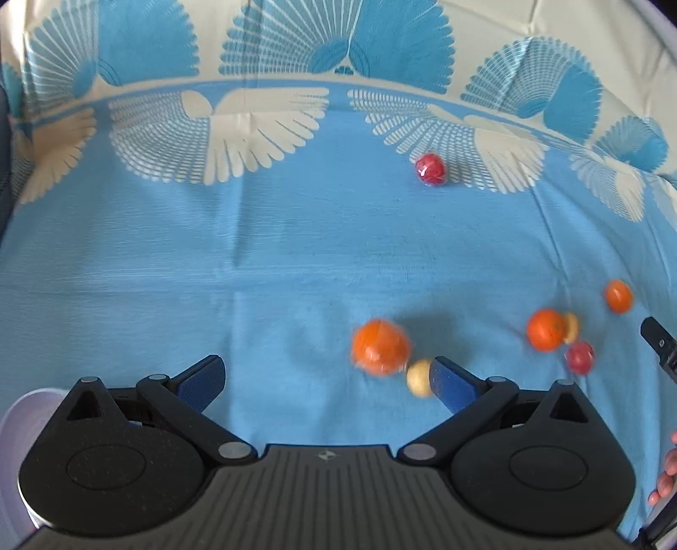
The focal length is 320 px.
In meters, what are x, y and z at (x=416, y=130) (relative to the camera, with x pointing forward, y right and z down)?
(0.316, 0.097, -0.172)

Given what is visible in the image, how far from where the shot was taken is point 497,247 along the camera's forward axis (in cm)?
26.5

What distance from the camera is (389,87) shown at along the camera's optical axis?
0.328m

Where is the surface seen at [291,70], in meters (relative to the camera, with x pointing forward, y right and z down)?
(0.301, -0.044, -0.245)

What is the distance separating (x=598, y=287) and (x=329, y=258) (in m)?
0.305

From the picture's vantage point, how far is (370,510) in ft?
0.144

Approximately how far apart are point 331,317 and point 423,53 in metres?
0.322

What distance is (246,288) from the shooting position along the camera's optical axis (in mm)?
232

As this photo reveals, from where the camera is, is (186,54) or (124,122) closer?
(186,54)

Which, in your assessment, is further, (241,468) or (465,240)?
(465,240)

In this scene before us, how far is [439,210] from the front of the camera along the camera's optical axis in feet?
0.901

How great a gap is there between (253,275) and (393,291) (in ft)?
0.355

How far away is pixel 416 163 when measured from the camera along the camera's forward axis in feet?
0.915

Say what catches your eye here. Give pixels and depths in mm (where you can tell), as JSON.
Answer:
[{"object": "large orange fruit", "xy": [380, 347], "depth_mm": 193}, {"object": "wrapped red fruit", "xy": [430, 169], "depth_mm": 268}, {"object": "plate", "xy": [13, 427]}, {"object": "blue patterned cloth", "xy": [212, 262], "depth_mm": 237}, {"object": "small pale fruit", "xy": [419, 378], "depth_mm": 198}]

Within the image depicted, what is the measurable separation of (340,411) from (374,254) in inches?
4.87

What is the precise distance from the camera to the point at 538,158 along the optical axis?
0.327 metres

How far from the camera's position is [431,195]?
0.921 ft

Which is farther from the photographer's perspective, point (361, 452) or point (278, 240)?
point (278, 240)
